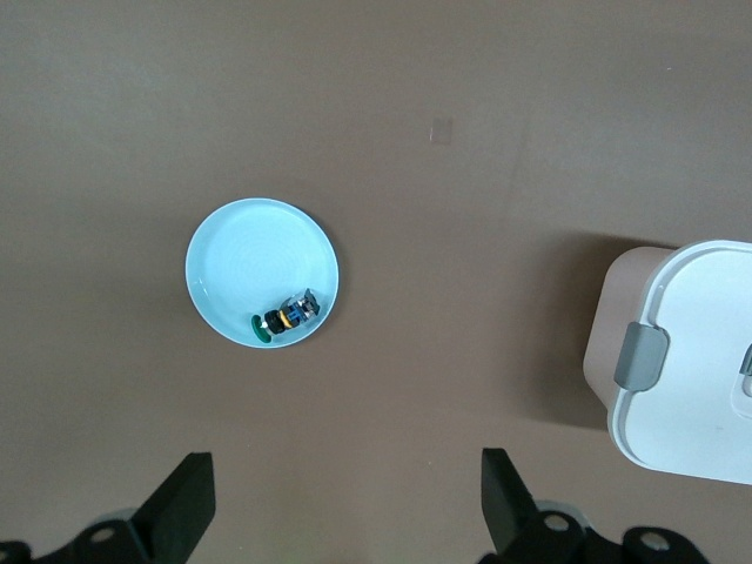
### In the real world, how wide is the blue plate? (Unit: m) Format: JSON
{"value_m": 0.184}

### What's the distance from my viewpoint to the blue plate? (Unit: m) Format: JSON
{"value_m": 0.559}

